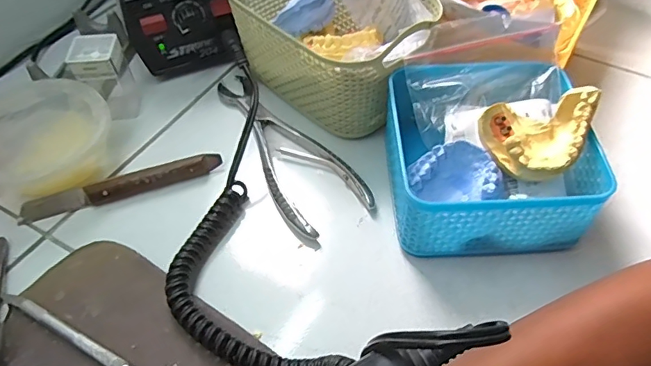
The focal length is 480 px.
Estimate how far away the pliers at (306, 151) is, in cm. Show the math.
Edges: (236, 76), (318, 238)
Actual size across the line of sight ≈ 14.9 cm
Size in pixels = √((318 - 236)² + (238 - 76)²) = 182 px
Depth = focal length × actual size / size in pixels = 480 × 14.9 / 182 = 39.3 cm
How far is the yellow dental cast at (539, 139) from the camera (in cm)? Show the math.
Edges: (477, 129), (598, 105)
Actual size across the line of sight ≈ 8.1 cm
Size in pixels = √((598 - 477)² + (129 - 105)²) = 123 px
Depth = focal length × actual size / size in pixels = 480 × 8.1 / 123 = 31.6 cm
